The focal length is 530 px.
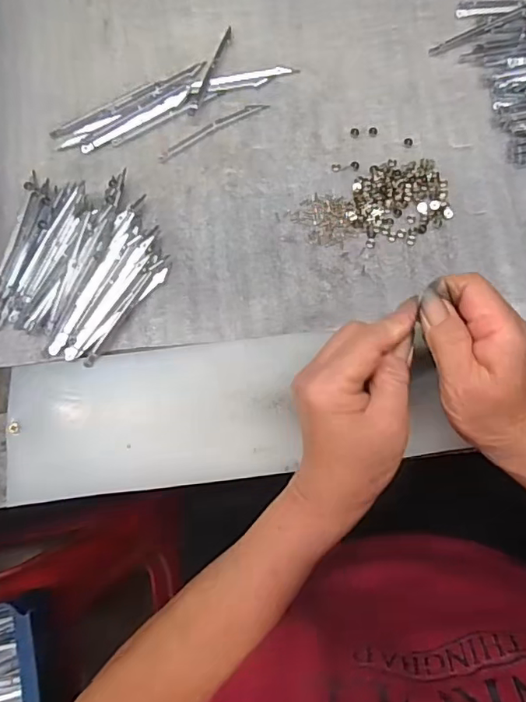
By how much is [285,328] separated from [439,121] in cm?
20.4

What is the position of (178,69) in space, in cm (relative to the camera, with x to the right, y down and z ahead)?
(-6.7, -22.5, 41.7)

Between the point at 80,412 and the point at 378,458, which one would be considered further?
the point at 80,412

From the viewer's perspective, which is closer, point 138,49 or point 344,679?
point 344,679

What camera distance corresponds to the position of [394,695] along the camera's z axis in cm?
23.2

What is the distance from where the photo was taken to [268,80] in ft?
1.347

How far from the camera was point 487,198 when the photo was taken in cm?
37.7

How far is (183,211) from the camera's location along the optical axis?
0.400 m

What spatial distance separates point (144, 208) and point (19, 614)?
0.339 m

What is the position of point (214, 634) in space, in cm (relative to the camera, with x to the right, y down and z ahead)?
(-2.4, 14.5, 28.4)

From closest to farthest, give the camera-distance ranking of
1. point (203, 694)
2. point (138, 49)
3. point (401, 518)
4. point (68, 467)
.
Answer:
point (203, 694)
point (68, 467)
point (138, 49)
point (401, 518)

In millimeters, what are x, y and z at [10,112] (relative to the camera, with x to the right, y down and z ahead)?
(-195, -186, 418)

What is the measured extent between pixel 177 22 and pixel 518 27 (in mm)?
273

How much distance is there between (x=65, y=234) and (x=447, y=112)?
302 millimetres

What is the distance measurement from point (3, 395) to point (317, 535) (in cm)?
24.0

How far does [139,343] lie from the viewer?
0.386 metres

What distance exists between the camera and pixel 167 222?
39.8 centimetres

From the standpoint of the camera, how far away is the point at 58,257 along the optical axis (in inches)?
15.10

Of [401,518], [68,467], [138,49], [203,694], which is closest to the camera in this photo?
[203,694]

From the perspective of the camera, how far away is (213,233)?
39.5 cm

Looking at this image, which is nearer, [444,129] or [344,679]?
[344,679]

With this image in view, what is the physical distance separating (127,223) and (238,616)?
0.271 meters

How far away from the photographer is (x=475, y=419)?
0.273 meters
